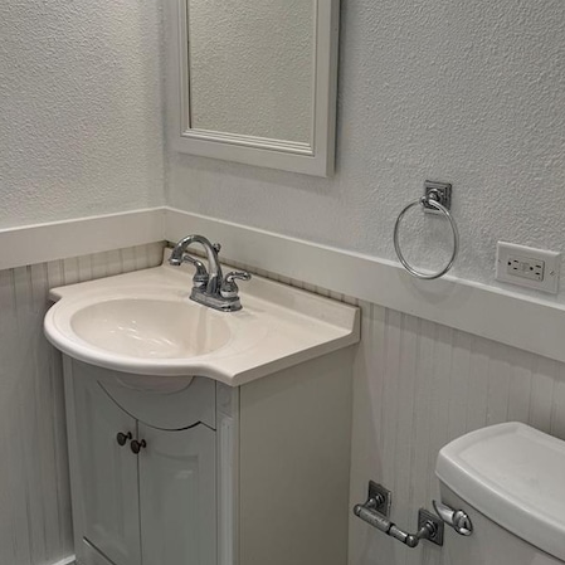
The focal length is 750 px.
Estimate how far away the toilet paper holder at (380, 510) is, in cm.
147.8
